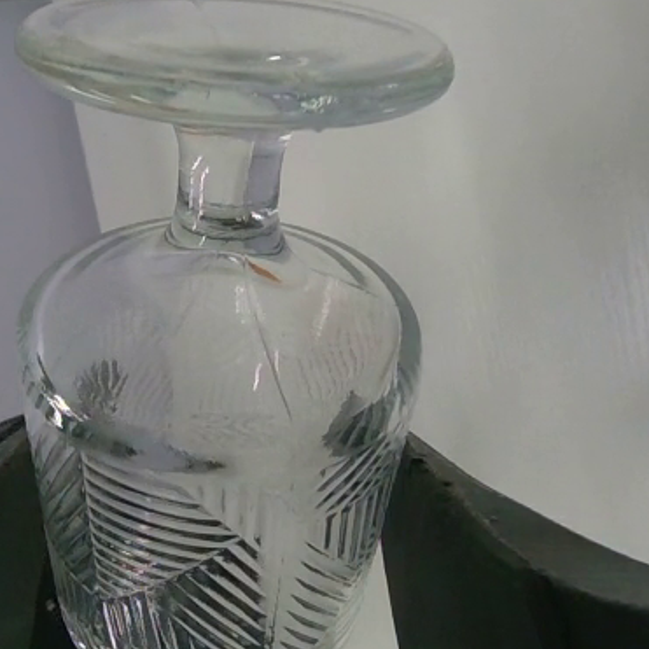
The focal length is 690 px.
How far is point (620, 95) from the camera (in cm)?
21.0
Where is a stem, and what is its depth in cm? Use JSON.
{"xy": [228, 189], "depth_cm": 9.9}
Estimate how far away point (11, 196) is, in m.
0.88
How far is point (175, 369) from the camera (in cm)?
10.0
